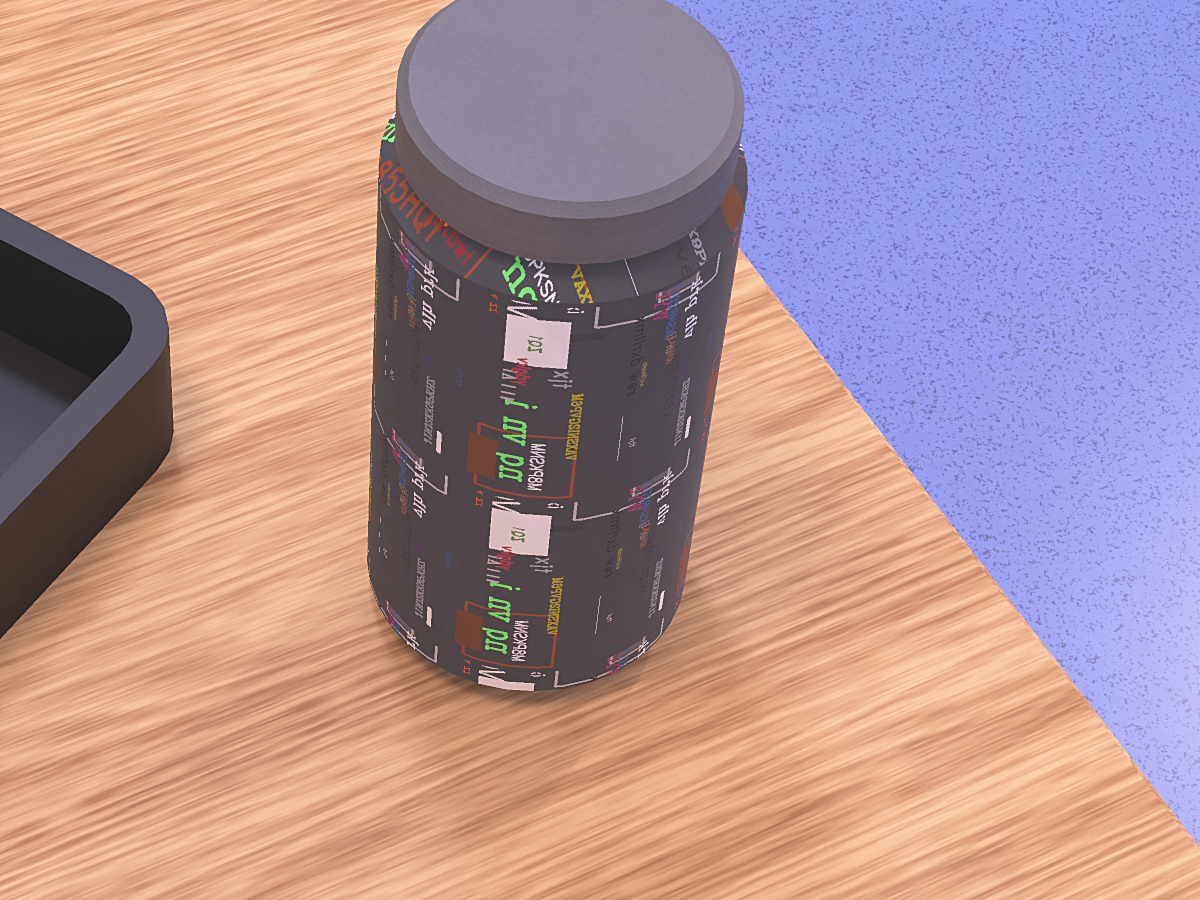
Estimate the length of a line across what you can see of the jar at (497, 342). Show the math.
Real size: about 6.4 cm
Endpoints: (374, 339), (721, 349)
Apparent size = sqrt((721 - 374)^2 + (349 - 339)^2) = 347 px
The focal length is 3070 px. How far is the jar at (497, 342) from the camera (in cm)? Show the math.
Distance = focal length * real size / apparent size = 3070 * 6.4 / 347 = 56.6 cm
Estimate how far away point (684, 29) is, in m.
0.538
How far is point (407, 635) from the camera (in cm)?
61.2
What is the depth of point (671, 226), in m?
0.519
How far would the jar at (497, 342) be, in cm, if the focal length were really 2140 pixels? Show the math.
Distance = focal length * real size / apparent size = 2140 * 6.4 / 347 = 39.5 cm
